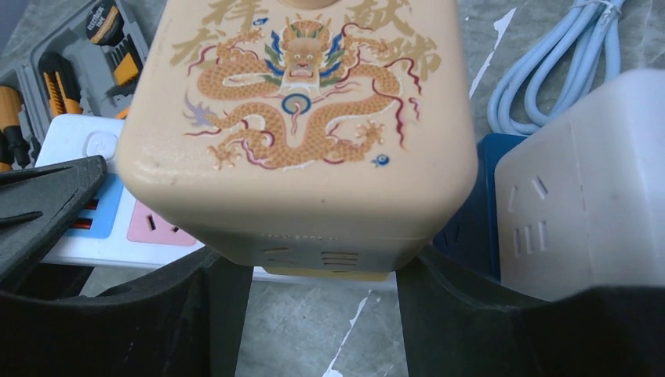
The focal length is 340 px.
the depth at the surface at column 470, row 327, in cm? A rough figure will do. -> 6 centimeters.
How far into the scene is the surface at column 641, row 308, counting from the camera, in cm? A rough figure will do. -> 3 centimeters.
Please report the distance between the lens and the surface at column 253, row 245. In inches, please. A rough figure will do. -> 3 inches.
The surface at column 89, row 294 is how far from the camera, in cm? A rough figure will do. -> 31 centimeters.
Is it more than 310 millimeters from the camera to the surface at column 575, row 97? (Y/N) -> N.
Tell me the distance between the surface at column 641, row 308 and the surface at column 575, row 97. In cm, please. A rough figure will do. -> 23 centimeters.
